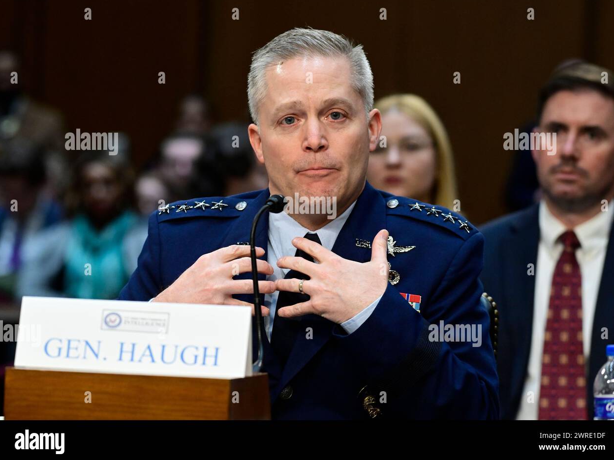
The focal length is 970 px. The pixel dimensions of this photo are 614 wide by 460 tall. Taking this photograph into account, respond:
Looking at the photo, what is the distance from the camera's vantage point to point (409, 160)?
13.4 feet

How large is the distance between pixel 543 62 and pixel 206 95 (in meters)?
2.67

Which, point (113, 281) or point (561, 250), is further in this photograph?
point (113, 281)

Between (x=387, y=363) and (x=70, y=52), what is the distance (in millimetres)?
6647

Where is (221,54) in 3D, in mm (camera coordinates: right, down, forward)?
(-694, -1430, 7852)

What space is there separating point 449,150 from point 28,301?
2.60 metres

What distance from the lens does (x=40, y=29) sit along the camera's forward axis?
8115 millimetres

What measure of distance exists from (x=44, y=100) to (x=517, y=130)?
12.7 ft

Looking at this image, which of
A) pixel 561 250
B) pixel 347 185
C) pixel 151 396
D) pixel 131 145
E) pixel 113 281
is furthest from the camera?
pixel 131 145

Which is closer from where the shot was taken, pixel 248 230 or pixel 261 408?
pixel 261 408

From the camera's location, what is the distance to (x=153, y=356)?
1808mm

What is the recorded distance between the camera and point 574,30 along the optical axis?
280 inches

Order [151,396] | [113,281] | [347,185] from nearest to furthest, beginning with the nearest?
[151,396], [347,185], [113,281]

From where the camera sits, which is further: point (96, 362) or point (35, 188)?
point (35, 188)

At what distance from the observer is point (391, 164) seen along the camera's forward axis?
407cm

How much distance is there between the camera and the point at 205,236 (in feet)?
8.25

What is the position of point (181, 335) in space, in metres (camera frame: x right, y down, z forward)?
(-0.24, 0.20, 1.82)

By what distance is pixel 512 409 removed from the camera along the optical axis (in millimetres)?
3299

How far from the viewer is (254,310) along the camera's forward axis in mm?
2116

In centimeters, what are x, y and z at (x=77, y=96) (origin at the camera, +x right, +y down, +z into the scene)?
(-193, -112, 813)

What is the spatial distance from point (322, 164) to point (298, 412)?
0.59 metres

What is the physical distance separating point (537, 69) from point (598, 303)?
406cm

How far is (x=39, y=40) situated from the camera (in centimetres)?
813
